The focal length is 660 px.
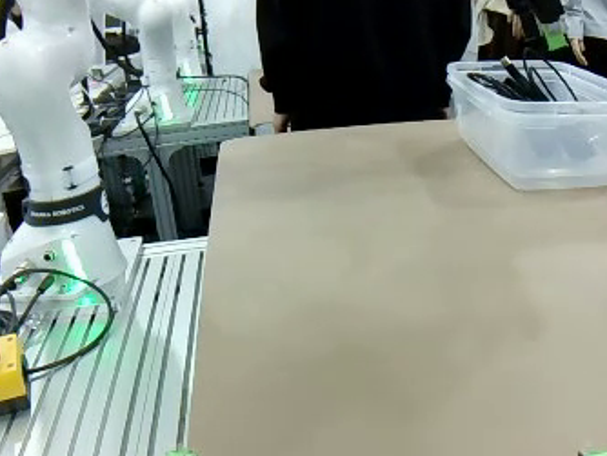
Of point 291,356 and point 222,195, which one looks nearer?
point 291,356

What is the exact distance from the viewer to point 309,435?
41.4cm

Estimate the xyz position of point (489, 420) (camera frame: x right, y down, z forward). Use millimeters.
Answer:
(122, 126, 406)

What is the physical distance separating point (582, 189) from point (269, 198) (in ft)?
1.326

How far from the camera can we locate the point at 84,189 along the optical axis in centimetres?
92.4

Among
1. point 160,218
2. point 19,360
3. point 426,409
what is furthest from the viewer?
point 160,218

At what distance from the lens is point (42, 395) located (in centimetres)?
73.5

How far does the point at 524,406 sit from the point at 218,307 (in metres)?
0.288

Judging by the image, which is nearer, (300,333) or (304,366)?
(304,366)

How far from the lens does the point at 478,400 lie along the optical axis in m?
0.428

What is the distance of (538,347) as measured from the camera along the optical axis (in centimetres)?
47.8

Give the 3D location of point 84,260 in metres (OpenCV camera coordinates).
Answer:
(-0.326, 0.043, 0.937)

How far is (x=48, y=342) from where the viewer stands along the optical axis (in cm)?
85.1

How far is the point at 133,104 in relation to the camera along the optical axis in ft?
6.867

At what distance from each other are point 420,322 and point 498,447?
16.1 centimetres

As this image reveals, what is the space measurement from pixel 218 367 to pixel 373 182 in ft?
1.423

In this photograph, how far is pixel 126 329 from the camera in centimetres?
86.4

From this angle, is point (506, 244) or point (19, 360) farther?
point (19, 360)

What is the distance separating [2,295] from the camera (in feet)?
2.950

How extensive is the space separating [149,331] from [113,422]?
0.197m

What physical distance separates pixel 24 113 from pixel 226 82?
191.1 centimetres

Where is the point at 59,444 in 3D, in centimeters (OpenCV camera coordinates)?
(-26.9, 22.5, 64.6)

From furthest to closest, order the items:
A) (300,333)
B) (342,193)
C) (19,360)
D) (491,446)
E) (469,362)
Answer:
(342,193) > (19,360) > (300,333) > (469,362) > (491,446)
